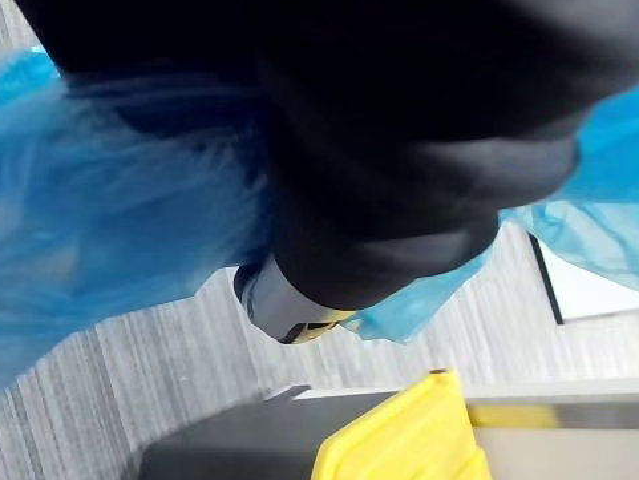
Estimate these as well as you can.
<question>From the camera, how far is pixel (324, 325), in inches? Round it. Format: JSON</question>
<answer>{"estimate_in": 5}</answer>
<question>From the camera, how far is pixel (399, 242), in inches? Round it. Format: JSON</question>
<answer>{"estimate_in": 3}</answer>
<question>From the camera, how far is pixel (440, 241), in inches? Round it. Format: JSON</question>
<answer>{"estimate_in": 3}</answer>
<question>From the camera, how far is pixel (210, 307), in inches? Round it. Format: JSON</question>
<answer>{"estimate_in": 32}</answer>
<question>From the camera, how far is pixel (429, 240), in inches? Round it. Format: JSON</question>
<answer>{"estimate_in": 3}</answer>
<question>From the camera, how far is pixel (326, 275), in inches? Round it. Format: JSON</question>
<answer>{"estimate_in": 3}</answer>
